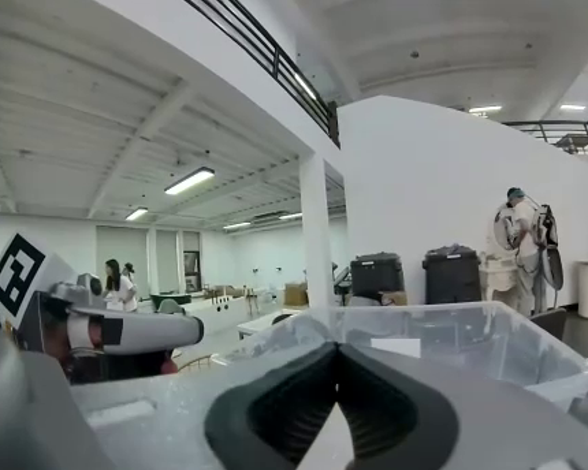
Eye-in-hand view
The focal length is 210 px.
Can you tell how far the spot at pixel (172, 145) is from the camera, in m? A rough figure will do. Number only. 2.4
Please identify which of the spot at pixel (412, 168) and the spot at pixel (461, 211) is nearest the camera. spot at pixel (461, 211)
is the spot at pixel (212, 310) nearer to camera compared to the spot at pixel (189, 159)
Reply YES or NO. NO
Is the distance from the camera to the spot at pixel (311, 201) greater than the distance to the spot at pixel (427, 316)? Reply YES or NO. YES
